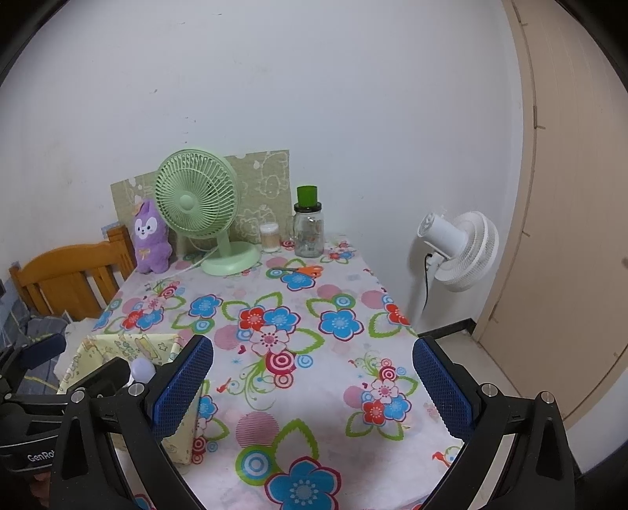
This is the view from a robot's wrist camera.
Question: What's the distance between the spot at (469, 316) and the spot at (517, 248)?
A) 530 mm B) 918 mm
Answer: A

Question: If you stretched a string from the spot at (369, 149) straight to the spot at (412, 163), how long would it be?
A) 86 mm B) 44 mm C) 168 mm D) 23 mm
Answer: C

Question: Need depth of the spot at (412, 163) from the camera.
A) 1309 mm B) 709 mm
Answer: B

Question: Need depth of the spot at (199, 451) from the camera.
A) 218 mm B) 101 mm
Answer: A

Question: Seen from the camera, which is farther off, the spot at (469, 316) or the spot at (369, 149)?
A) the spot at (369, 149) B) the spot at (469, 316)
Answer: B

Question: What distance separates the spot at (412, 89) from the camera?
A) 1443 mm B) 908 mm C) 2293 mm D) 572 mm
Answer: D

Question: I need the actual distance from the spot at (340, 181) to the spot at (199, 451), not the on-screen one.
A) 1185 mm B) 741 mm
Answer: B

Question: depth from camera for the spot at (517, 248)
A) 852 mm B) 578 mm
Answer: A

